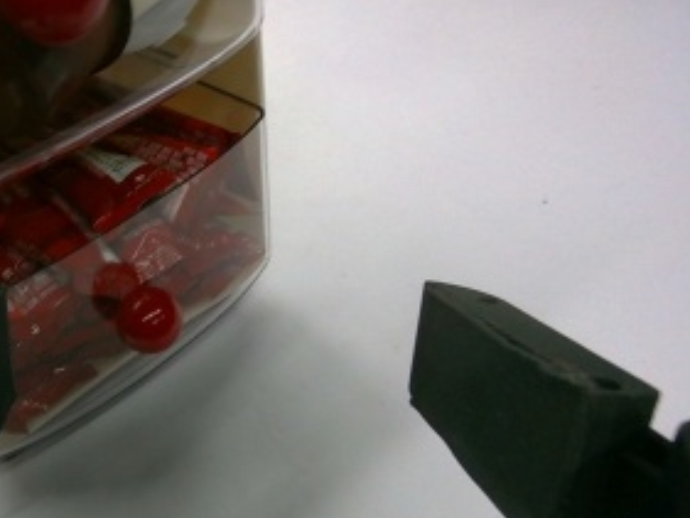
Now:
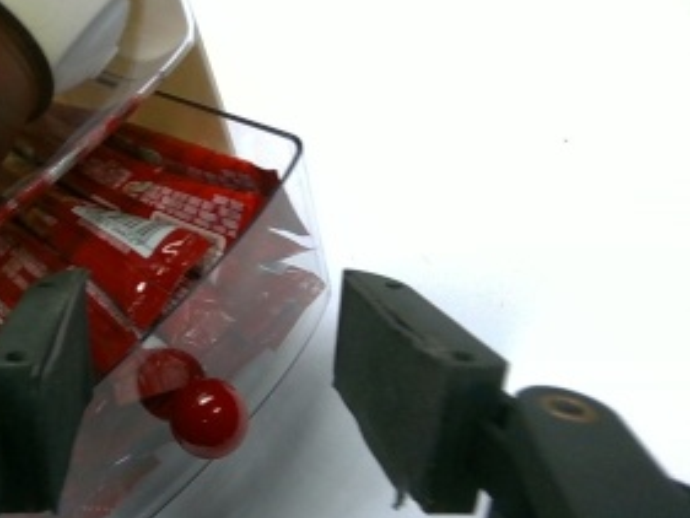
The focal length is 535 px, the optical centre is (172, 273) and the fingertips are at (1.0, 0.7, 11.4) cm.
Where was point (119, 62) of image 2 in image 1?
[180, 40]
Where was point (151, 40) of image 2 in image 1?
[214, 25]
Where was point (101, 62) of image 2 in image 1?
[169, 32]
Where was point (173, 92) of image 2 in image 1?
[216, 83]
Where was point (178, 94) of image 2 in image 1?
[218, 86]
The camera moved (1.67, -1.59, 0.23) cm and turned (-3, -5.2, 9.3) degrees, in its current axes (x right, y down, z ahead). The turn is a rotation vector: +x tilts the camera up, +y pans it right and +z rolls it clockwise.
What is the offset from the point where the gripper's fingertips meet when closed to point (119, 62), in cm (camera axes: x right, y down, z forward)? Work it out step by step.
In image 1: (180, 40)
Lens distortion: small
Without the rotation = (180, 40) rotated by (3, 5.2, -9.3) degrees = (188, 3)
Disparity in x = 188 - 119 = 69 px
Pixels from centre = 188 - 172 = 16 px
Depth = (focal length * move right - pixels from centre * move ahead) / disparity = (535 * 1.67 - 16 * 0.23) / 69 = (893.45 - 3.68) / 69 = 889.77 / 69 = 12.9 cm
Right of the camera = (x - centre x) * depth / focal length = (119 - 172) * 12.9 / 535 = -1.3 cm
Down from the camera = (y - centre y) * depth / focal length = (62 - 273) * 12.9 / 535 = -5.1 cm
Offset = (right, down, depth) - fingertips = (-1.3, -5.1, 12.9) - (1.0, 0.7, 11.4) = (-2.3, -5.8, 1.5) cm
If I closed now, would that point be between the fingertips? no
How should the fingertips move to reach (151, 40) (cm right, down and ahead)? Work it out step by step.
In image 1: (214, 25)
Lens distortion: small
Without the rotation = (214, 25) rotated by (3, 5.2, -9.3) degrees = (220, -20)
Disparity in x = 220 - 151 = 69 px
Pixels from centre = 220 - 172 = 48 px
Depth = (focal length * move right - pixels from centre * move ahead) / disparity = (535 * 1.67 - 48 * 0.23) / 69 = (893.45 - 11.04) / 69 = 882.41 / 69 = 12.8 cm
Right of the camera = (x - centre x) * depth / focal length = (151 - 172) * 12.8 / 535 = -0.5 cm
Down from the camera = (y - centre y) * depth / focal length = (40 - 273) * 12.8 / 535 = -5.6 cm
Offset = (right, down, depth) - fingertips = (-0.5, -5.6, 12.8) - (1.0, 0.7, 11.4) = (-1.5, -6.3, 1.4) cm
If I closed now, would that point be between the fingertips? no
